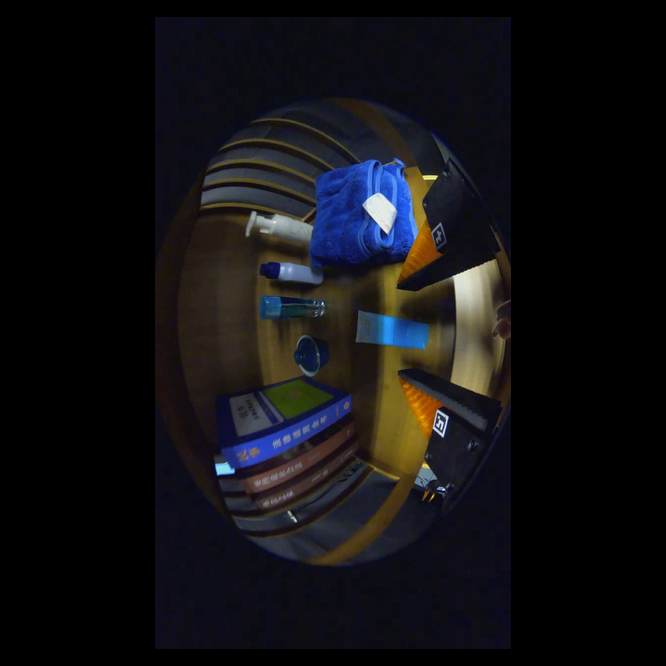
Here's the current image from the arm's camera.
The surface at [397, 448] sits 21.7 centimeters from the camera.
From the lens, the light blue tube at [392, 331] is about 22.3 centimeters away.
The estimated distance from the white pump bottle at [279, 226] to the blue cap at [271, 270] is 8.2 centimeters.
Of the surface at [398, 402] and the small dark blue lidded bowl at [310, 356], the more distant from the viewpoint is the small dark blue lidded bowl at [310, 356].
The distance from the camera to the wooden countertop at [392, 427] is 22.9 centimeters.
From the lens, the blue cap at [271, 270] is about 24.9 centimeters away.
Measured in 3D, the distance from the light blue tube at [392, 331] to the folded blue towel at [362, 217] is 16.2 centimeters.
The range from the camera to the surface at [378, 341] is 24.7 centimeters.
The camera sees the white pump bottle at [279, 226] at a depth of 22.4 centimeters.
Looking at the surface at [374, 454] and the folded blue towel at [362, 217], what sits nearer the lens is the folded blue towel at [362, 217].
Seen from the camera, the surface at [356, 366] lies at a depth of 28.8 centimeters.
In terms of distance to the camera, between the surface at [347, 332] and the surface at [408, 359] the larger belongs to the surface at [347, 332].
